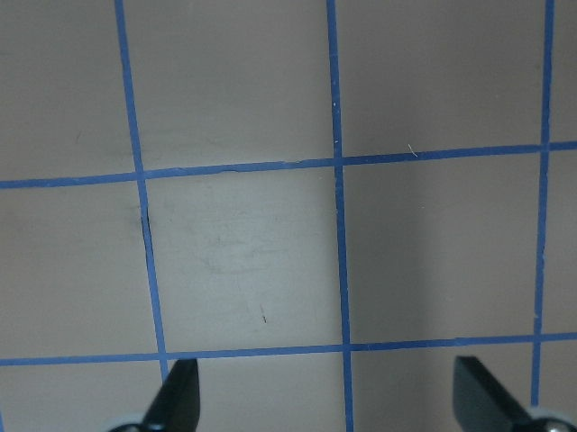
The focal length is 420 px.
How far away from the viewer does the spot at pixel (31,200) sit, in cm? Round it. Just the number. 52
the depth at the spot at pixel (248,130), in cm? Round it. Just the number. 50
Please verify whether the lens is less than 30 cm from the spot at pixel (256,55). No
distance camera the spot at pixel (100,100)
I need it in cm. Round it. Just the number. 49
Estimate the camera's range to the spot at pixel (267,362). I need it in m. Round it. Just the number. 0.54
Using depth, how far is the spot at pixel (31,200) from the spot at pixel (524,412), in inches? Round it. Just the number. 22
